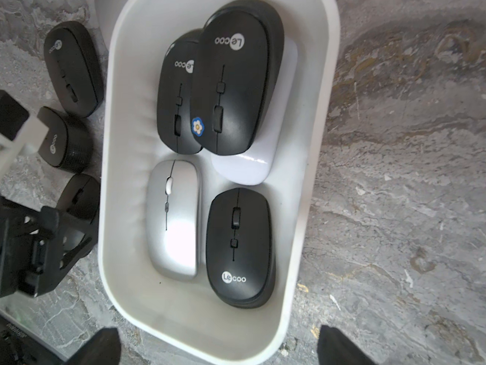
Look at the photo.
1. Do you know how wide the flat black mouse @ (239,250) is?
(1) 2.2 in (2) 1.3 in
1
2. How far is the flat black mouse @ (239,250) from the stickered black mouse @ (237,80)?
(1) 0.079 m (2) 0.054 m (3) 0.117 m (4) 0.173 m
3
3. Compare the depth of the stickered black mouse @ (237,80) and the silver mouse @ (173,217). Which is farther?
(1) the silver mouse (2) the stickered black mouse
1
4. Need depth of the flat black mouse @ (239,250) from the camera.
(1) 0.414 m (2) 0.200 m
2
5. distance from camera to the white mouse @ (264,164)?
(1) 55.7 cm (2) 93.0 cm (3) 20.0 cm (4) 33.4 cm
3
